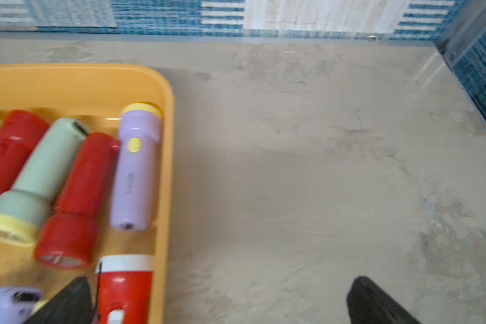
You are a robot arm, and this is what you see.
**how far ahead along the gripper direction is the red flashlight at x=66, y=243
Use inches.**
4 inches

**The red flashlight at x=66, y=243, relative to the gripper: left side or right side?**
left

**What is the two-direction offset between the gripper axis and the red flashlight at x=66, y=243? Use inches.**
left: 5 inches / down: 3 inches

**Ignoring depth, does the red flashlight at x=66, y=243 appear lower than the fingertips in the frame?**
no

